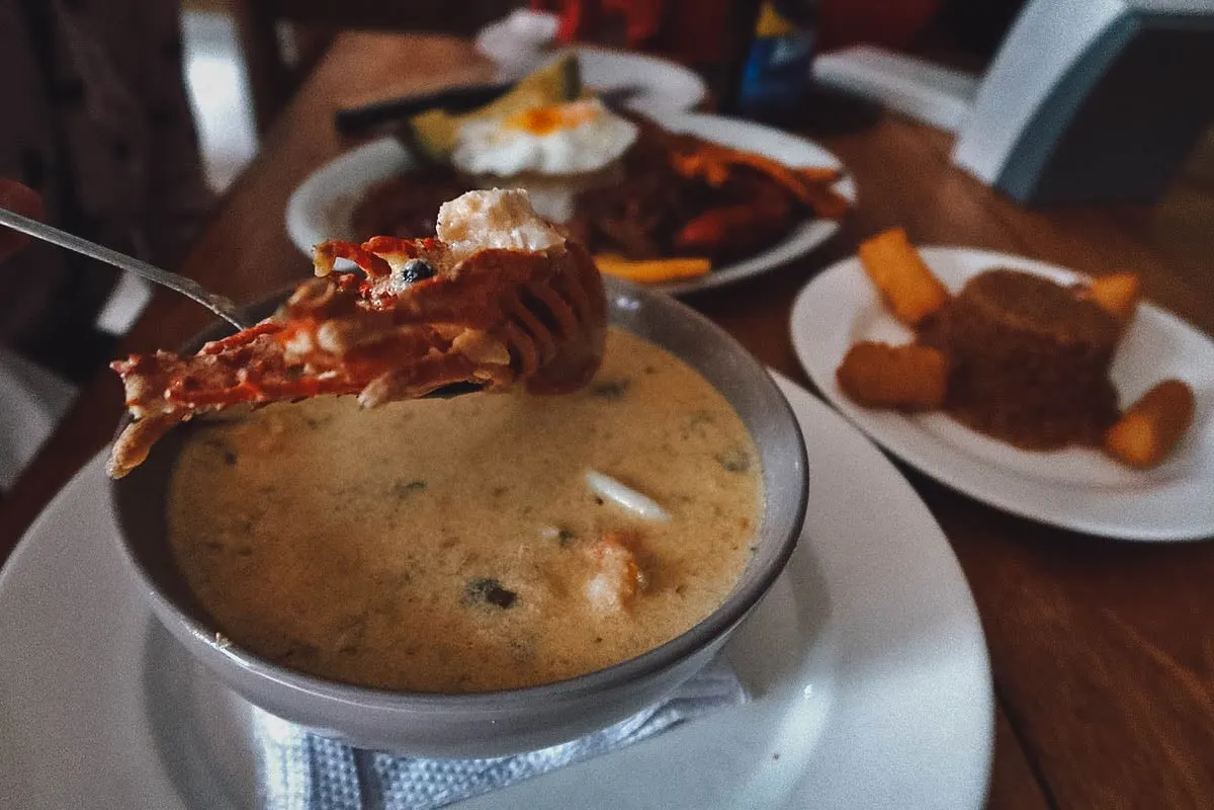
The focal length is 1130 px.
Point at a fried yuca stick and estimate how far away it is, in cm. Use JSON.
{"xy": [893, 376], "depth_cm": 41.0}
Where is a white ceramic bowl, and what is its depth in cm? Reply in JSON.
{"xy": [529, 704], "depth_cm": 26.3}
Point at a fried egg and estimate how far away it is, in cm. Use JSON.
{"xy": [544, 141], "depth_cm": 53.1}
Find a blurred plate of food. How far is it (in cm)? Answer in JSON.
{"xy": [593, 183], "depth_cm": 53.3}
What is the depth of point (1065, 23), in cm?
55.3
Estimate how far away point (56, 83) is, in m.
0.527
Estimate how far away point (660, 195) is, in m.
0.507
